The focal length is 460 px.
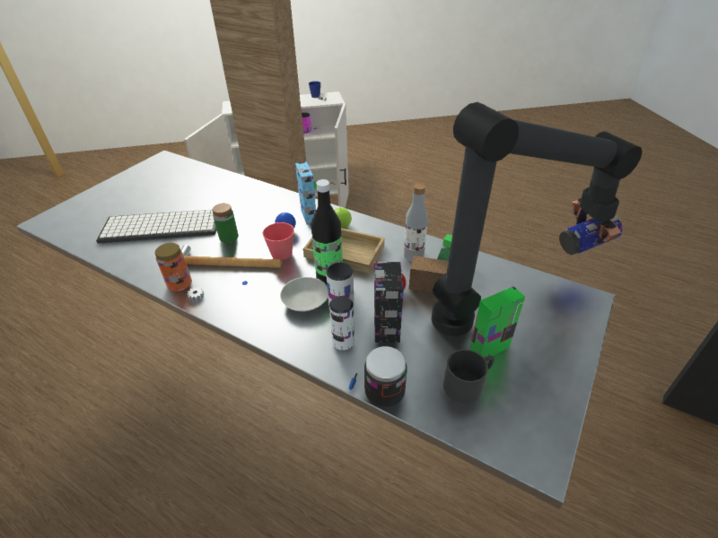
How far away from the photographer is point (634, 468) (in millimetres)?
1713

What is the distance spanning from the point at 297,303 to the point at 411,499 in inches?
36.31

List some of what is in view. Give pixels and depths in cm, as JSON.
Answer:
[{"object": "bottle", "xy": [326, 232], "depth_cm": 113.2}, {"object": "can", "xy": [340, 281], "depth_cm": 109.7}, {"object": "keyboard", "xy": [157, 226], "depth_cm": 145.2}, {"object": "cup", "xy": [279, 233], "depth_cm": 136.3}]

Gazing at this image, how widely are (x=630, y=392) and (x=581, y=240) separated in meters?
1.149

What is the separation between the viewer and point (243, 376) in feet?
6.736

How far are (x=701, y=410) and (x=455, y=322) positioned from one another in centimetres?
141.9

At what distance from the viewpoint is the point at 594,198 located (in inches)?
43.45

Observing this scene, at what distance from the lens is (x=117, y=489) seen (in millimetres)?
1683

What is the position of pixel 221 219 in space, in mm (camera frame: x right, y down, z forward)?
(-402, -145, 1342)

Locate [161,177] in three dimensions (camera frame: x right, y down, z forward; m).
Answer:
(-0.737, -0.344, 1.721)

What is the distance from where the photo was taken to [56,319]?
2.332 metres

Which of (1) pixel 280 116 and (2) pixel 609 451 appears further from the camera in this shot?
(1) pixel 280 116

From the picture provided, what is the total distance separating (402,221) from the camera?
293.8 centimetres

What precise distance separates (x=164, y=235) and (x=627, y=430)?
1871mm

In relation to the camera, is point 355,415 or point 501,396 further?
point 355,415

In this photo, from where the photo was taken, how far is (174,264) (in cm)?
118.6

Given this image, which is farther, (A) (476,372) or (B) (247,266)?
(B) (247,266)

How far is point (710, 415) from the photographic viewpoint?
1827 mm
